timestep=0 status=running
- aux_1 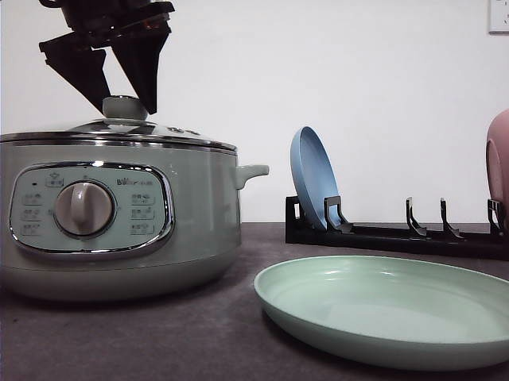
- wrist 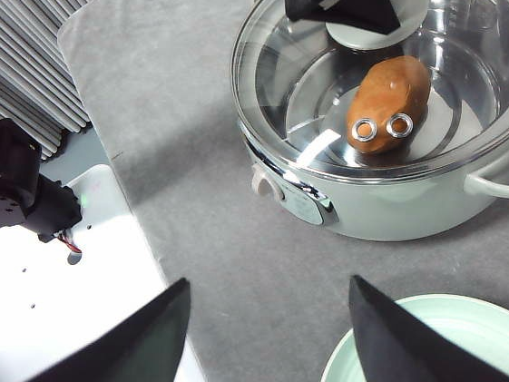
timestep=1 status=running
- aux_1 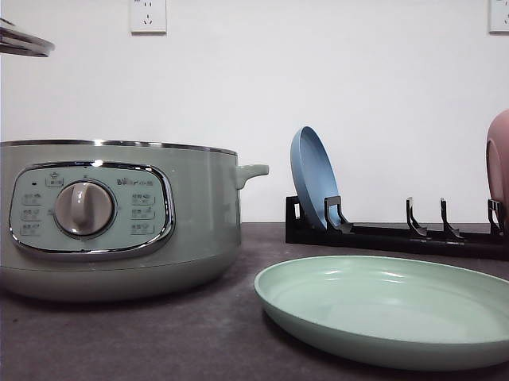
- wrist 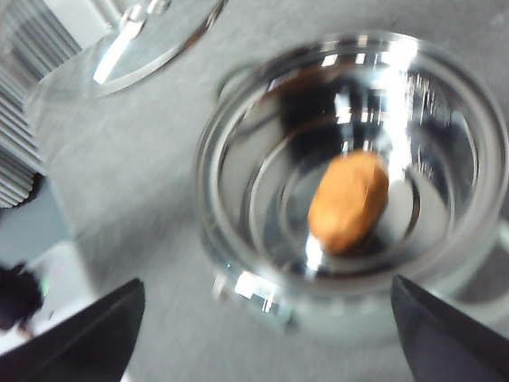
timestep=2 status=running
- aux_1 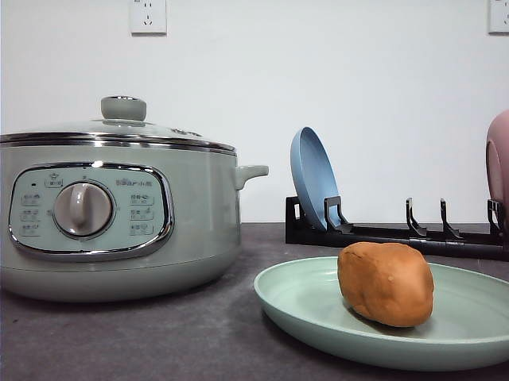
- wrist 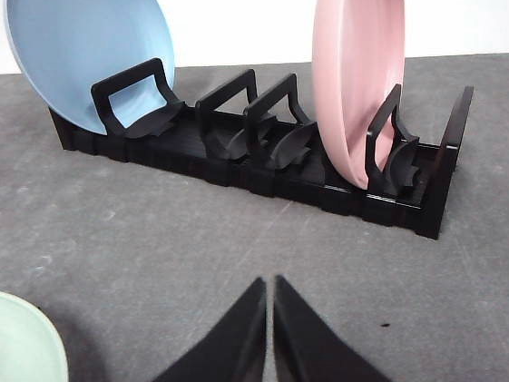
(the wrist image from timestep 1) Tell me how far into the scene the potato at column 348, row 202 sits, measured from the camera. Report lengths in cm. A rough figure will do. 33 centimeters
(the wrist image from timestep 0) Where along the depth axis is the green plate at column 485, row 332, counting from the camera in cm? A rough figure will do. 32 centimeters
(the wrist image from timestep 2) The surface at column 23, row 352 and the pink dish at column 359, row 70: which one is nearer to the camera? The surface at column 23, row 352
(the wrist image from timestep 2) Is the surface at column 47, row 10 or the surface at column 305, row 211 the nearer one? The surface at column 305, row 211
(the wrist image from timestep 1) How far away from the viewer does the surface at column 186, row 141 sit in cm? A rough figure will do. 55 centimeters
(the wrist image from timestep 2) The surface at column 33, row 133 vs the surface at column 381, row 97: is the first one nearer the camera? Nope
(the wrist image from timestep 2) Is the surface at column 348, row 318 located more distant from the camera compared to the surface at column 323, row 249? Nope
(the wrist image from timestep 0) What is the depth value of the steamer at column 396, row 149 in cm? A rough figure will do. 36 centimeters
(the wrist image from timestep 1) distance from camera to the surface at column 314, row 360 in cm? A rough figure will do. 38 centimeters
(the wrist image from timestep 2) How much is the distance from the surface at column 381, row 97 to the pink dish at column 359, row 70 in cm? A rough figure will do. 5 centimeters
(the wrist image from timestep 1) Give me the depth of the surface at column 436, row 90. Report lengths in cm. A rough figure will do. 34 centimeters
